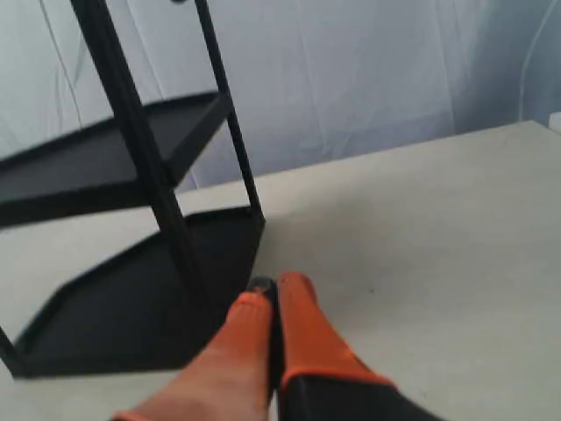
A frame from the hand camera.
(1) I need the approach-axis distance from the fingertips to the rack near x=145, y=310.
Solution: 27.1 centimetres
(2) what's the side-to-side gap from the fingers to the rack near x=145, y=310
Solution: left by 13.2 centimetres
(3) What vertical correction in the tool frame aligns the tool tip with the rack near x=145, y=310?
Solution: down by 19.4 centimetres
